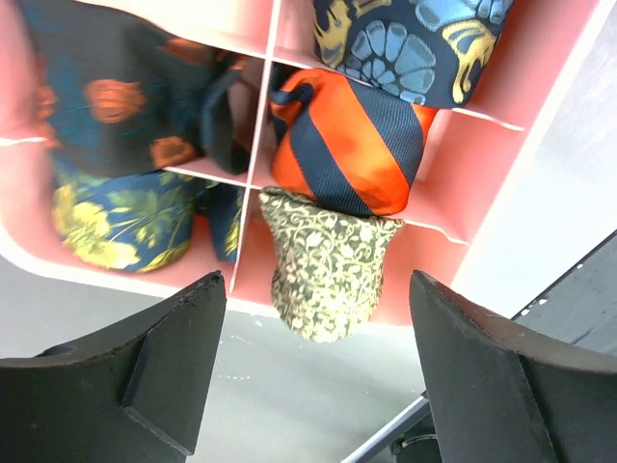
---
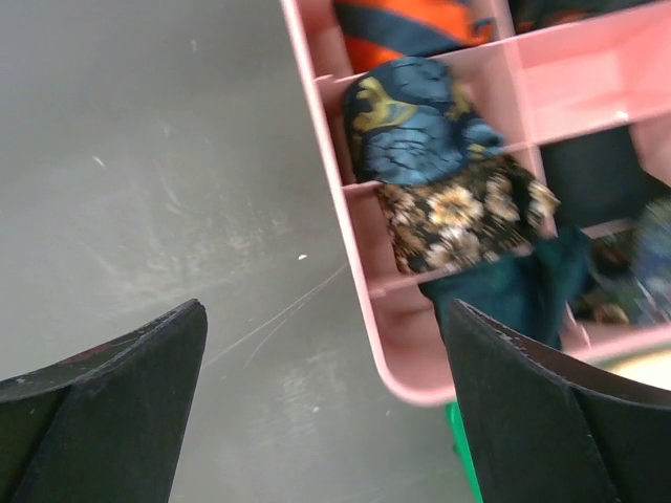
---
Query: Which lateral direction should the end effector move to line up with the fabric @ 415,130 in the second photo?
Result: Right.
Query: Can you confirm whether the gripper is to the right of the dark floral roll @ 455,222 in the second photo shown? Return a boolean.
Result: False
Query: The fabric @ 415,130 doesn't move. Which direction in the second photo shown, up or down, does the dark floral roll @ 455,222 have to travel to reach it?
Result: Up.
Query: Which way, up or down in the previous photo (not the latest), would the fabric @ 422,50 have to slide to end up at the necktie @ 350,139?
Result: Down.
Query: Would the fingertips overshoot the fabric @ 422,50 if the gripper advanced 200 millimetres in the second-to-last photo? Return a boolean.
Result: True
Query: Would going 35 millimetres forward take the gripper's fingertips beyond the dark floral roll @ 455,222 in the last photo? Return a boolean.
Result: False
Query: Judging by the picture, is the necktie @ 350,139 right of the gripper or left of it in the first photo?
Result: Right.
